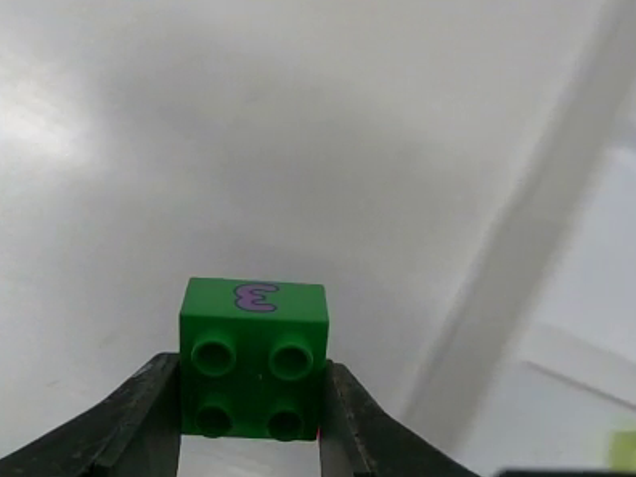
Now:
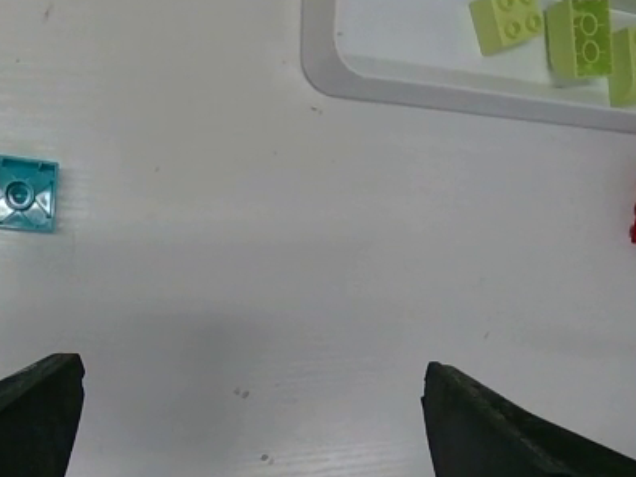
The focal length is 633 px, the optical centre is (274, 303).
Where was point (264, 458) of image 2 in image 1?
out of view
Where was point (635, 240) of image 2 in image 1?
out of view
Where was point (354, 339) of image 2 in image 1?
out of view
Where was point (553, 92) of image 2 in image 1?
out of view
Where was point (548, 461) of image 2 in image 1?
on the gripper
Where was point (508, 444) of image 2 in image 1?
on the gripper
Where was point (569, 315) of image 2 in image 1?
out of view
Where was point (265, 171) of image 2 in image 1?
out of view
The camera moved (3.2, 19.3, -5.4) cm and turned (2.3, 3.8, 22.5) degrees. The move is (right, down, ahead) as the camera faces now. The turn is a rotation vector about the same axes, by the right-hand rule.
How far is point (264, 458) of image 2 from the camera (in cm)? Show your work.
Same point in image 1: out of view, so can't triangulate
Depth by eye ≈ 35.3 cm
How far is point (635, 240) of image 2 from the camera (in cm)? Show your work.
Same point in image 1: out of view, so can't triangulate
Depth by eye ≈ 43.4 cm
